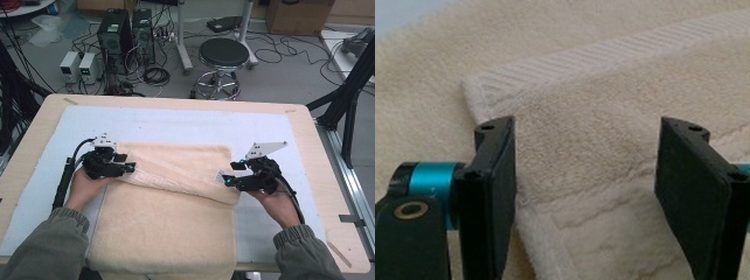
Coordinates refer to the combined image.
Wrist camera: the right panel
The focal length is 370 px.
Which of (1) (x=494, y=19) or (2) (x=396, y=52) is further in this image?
(1) (x=494, y=19)

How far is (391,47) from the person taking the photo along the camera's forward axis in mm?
138

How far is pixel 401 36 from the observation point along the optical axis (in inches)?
5.61

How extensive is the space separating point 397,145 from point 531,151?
0.136 feet

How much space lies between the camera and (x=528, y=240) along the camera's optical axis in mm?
98

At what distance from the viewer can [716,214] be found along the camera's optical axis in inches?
2.96

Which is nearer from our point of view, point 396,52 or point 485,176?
point 485,176

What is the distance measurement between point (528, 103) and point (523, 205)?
0.04 metres

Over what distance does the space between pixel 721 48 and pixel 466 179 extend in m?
0.14

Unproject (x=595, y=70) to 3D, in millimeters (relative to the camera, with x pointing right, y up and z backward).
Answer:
(13, 28, -147)

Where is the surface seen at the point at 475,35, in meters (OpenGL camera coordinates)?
(-0.037, 0.045, -0.155)

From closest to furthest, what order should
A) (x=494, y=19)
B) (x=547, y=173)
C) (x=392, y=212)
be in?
1. (x=392, y=212)
2. (x=547, y=173)
3. (x=494, y=19)

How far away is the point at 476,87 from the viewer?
0.438ft

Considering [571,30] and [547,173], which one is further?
[571,30]

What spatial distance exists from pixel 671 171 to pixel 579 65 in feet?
0.23

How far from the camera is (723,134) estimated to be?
0.14 metres

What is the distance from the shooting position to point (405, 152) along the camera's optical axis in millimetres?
113

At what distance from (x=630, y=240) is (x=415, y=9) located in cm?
13.4

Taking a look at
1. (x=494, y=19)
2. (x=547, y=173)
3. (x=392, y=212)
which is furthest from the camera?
(x=494, y=19)

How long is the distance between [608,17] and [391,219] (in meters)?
0.14

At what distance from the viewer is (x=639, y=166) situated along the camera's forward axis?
12.1 centimetres

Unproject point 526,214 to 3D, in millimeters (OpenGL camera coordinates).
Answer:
(-10, -21, -104)

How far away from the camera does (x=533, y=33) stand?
16.2 centimetres
